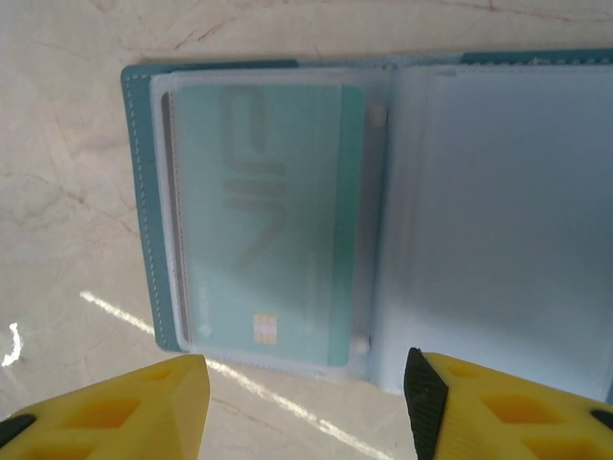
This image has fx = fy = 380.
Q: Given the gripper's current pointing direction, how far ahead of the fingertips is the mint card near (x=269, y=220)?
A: The mint card near (x=269, y=220) is 0.037 meters ahead.
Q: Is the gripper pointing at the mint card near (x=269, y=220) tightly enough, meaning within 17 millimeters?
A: no
